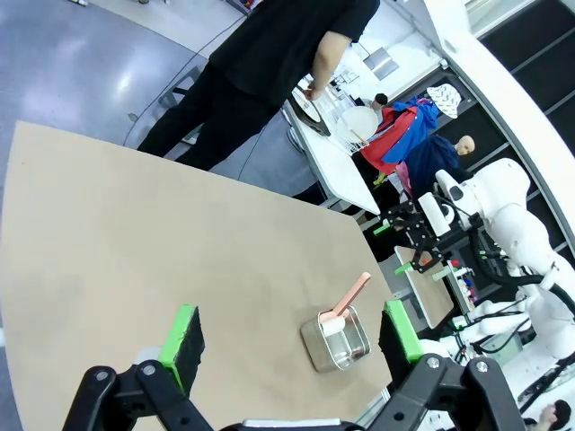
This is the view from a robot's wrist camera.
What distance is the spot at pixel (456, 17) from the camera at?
approx. 361 cm
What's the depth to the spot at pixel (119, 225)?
approx. 44 cm
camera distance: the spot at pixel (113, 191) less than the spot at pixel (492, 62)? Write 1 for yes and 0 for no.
1
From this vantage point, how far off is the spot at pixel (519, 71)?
approx. 346 cm
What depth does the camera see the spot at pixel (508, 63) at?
approx. 356 cm
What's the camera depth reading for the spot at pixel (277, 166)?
approx. 315 cm
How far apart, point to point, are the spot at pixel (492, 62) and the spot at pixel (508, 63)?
approx. 26 cm
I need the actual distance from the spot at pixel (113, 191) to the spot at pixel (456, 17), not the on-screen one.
approx. 507 cm
